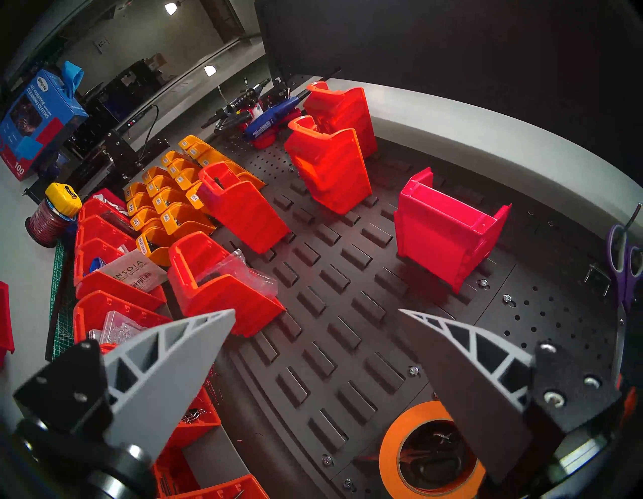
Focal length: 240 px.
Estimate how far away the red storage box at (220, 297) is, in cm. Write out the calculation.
True span ≈ 17.5 cm
Opposite edges: (170, 248), (257, 332)
Apparent span = sqrt((257 - 170)^2 + (332 - 248)^2) = 121 px
Distance from the camera = focal length * true span / apparent span = 240 * 17.5 / 121 = 34.7 cm
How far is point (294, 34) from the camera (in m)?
0.698
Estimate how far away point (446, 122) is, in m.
0.662
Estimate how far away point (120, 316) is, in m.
0.316
